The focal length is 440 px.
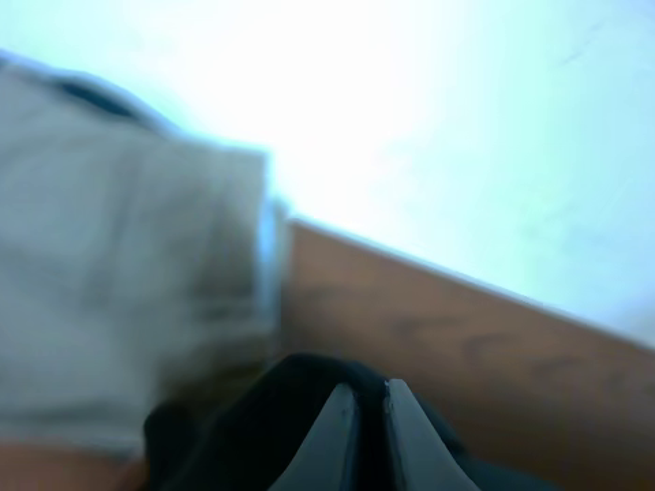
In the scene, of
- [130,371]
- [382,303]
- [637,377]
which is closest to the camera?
[130,371]

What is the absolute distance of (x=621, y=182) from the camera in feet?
1.41

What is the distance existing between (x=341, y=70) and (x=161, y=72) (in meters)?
0.15

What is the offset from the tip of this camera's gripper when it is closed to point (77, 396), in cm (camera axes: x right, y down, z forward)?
(-15.9, 5.7, 18.7)

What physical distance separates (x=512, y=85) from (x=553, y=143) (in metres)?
0.08

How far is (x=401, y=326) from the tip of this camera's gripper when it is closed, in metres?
0.42

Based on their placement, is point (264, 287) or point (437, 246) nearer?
point (264, 287)

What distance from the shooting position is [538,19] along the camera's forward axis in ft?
1.07

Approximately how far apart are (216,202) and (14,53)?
0.21 m

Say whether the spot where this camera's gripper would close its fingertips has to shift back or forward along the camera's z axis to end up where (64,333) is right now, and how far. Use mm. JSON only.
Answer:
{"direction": "forward", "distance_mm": 193}

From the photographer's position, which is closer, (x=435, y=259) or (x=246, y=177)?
(x=246, y=177)

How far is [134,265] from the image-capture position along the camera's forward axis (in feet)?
1.09

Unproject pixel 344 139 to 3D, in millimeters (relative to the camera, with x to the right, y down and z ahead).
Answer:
(17, -102, 427)

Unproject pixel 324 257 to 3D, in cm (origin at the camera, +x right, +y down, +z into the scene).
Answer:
(-0.3, 1.3, 51.8)

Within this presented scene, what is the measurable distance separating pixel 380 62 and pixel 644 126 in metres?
0.26

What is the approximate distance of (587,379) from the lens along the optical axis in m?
0.57

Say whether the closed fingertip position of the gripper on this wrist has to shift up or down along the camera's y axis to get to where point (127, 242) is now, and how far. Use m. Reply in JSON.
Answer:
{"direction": "up", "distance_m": 0.036}

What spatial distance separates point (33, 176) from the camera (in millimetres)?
324

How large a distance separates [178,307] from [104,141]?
0.14m

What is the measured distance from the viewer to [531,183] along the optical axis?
1.451ft

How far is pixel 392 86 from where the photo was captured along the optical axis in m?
0.38

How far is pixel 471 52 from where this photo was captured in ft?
1.15

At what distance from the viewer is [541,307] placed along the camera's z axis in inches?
23.92

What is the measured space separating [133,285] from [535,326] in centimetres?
50.8

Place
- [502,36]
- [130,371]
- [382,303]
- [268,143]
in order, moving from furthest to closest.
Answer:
[382,303], [268,143], [502,36], [130,371]

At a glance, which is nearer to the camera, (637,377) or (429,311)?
(429,311)

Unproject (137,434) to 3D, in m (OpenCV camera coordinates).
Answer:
(-0.126, 0.126, 0.307)
